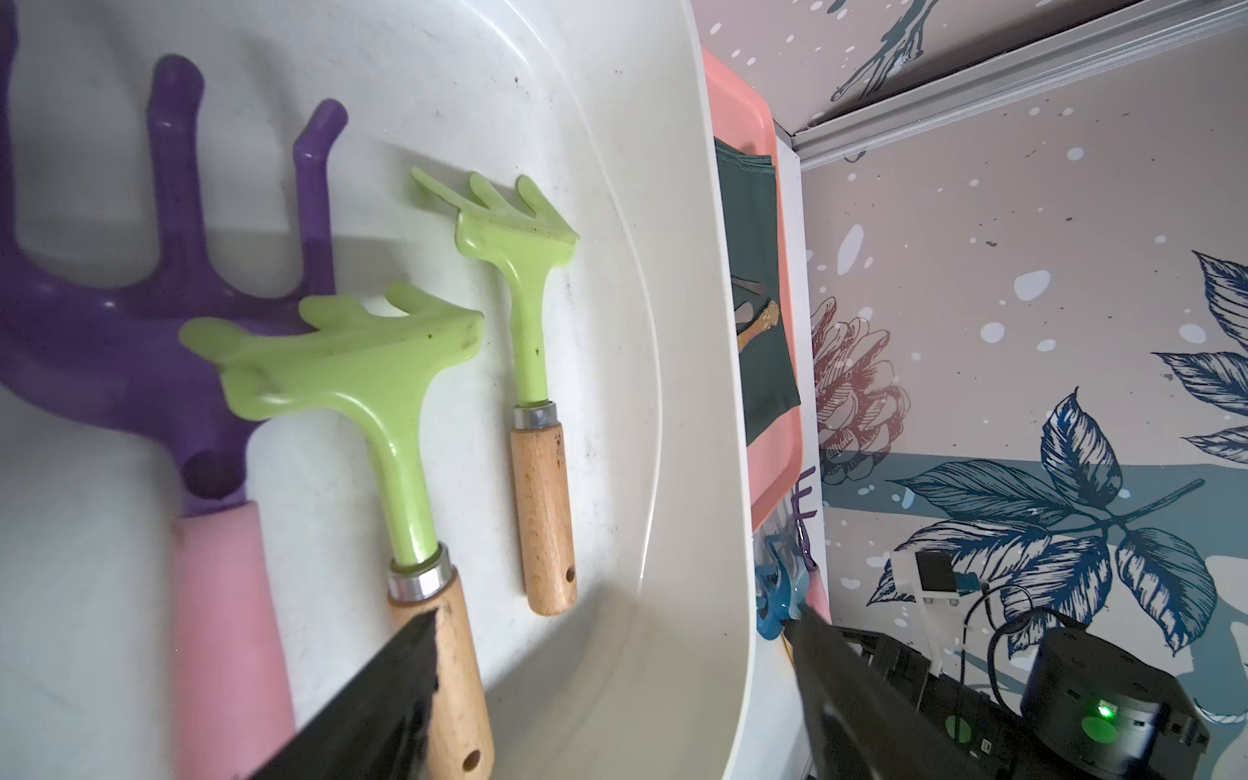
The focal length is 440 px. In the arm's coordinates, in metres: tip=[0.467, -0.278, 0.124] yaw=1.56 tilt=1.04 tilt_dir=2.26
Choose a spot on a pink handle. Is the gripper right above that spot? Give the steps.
Pink handle: at (236, 713)
Going straight down, the gripper lands at: (434, 568)
Offset right in the picture ≈ -0.046 m
Offset up in the picture ≈ -0.025 m
Picture right, in the arm's axes = (cos(yaw), sin(yaw)) = (cos(1.56), sin(1.56)) = (0.011, 1.000)
Picture up, in the arm's axes = (-sin(yaw), cos(yaw)) = (-1.000, 0.011)
Move = offset right · picture right + offset up · picture up = -0.046 · (0.011, 1.000) + (-0.025) · (-1.000, 0.011) = (0.024, -0.046) m
Target = tip + move = (0.467, -0.278) + (0.024, -0.046) = (0.491, -0.324) m
Length of the move = √(0.024² + (-0.046)²) = 0.052 m
Lined up (within 0.02 m)? 0.052 ≥ 0.02, so no
